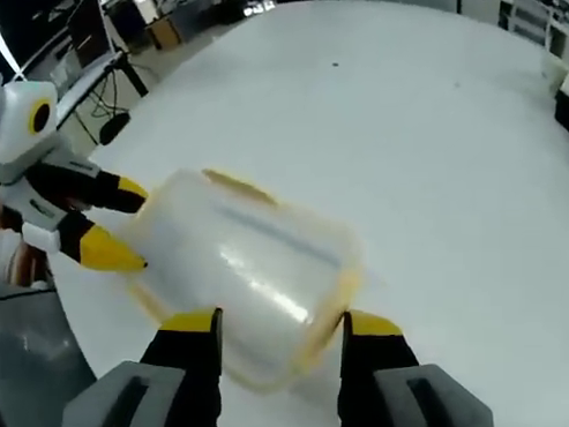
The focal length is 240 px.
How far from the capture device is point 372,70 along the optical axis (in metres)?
0.324

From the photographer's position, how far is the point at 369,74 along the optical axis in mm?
319

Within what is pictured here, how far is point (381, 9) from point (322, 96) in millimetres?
547

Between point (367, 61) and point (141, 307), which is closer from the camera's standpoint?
point (141, 307)

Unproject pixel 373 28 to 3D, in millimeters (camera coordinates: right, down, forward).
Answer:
(214, -430, 424)

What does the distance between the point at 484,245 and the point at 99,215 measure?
20.00 inches

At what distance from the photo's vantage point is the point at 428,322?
0.498ft

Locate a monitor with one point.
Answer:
[87, 22]

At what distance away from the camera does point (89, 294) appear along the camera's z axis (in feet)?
0.804

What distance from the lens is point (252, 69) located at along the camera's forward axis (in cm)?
41.7

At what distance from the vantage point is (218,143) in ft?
1.035

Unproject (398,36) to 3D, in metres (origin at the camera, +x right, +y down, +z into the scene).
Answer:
(0.252, -0.378, 0.382)

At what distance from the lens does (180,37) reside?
3395 millimetres

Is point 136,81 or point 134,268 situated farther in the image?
point 136,81

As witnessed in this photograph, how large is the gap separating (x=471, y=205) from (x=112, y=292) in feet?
1.343

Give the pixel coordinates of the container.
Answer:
[248,264]

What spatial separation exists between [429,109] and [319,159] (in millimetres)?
170

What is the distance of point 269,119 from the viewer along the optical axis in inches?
12.37

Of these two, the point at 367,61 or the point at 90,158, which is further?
the point at 90,158
